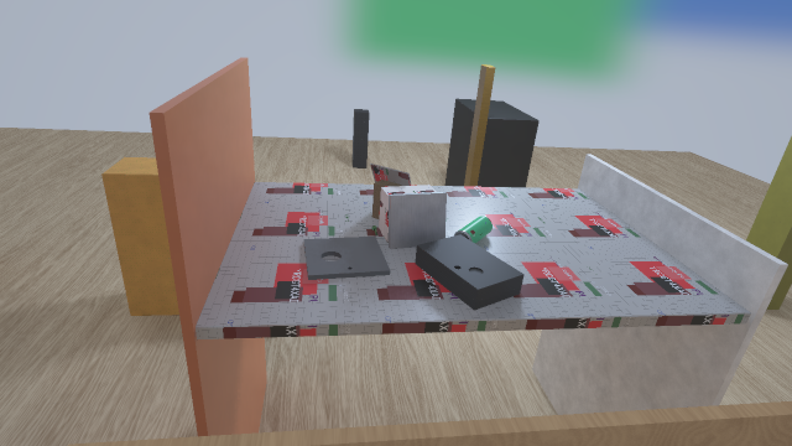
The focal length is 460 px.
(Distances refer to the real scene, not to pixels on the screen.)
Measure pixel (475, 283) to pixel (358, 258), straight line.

Approx. 0.290 m.

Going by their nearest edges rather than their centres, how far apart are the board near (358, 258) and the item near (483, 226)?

Approx. 0.194 m.

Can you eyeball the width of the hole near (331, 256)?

Approx. 0.048 m.

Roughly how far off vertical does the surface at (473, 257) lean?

Approx. 90 degrees.

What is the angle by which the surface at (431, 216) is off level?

Approx. 78 degrees.

